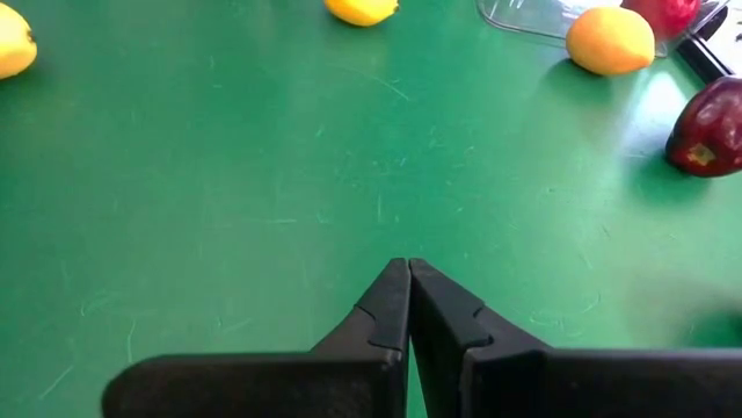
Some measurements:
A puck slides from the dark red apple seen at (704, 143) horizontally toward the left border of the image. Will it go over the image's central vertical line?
Yes.
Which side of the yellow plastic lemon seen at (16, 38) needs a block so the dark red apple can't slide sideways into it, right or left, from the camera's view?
Right.
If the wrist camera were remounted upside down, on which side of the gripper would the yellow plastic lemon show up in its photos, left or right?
Right.
